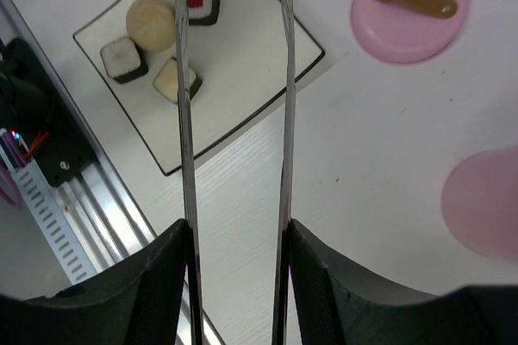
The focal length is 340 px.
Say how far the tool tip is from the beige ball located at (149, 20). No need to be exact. 12 in
